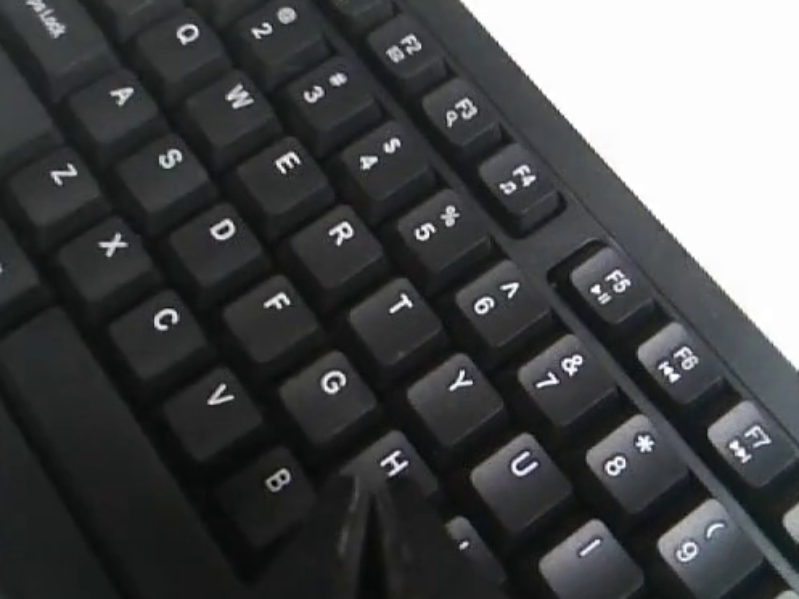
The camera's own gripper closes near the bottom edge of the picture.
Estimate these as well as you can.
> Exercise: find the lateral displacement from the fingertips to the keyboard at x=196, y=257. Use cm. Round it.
left by 3 cm
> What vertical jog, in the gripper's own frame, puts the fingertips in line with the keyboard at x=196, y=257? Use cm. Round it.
up by 4 cm
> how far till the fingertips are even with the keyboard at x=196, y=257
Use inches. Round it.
2 in
